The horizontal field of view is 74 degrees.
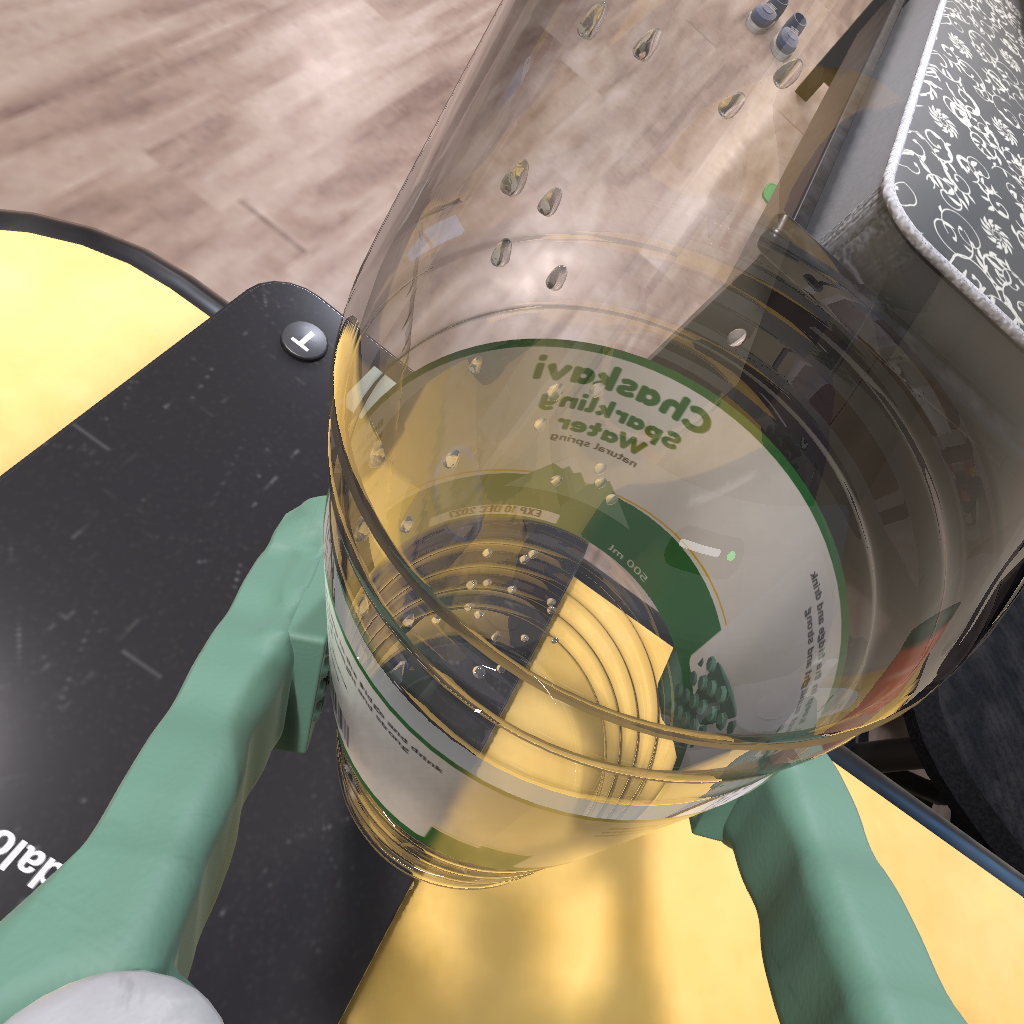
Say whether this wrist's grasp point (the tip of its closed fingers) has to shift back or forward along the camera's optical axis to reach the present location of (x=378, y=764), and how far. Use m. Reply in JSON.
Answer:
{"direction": "back", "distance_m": 0.047}

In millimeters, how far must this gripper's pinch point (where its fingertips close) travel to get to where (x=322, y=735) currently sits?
107

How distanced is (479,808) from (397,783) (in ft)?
0.056

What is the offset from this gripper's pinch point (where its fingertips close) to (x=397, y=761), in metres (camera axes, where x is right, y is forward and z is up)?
(-0.015, -0.056, -0.009)

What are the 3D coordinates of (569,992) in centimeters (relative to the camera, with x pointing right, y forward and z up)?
(1.9, 22.8, -16.1)

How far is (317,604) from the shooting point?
0.330 feet

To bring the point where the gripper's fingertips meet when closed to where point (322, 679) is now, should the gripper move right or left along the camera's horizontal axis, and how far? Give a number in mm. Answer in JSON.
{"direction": "left", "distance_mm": 31}

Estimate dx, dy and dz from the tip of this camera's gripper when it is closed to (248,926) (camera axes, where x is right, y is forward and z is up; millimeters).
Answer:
(-73, 47, -91)

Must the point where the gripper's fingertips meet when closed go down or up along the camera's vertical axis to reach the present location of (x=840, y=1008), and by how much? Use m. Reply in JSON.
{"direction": "down", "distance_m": 0.032}

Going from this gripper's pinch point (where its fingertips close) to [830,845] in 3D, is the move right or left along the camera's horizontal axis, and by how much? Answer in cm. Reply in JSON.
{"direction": "right", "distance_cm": 3.9}

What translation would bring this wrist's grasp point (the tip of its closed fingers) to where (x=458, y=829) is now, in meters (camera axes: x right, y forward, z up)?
(-0.009, -0.048, -0.020)

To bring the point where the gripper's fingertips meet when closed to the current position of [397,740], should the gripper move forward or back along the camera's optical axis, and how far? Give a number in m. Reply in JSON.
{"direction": "back", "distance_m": 0.062}

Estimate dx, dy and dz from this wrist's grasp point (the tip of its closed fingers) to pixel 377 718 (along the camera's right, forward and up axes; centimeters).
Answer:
(-1.7, -6.1, -0.3)

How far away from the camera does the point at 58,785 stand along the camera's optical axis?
176mm

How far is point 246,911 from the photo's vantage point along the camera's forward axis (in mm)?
183

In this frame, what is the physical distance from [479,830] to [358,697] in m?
0.023

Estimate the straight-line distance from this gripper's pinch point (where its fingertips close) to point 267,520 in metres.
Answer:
0.127

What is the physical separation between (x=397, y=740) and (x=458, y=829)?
22 mm

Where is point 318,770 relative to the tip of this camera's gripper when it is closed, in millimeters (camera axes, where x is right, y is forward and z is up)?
(-60, 70, -58)

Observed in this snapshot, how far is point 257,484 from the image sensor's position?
231 mm
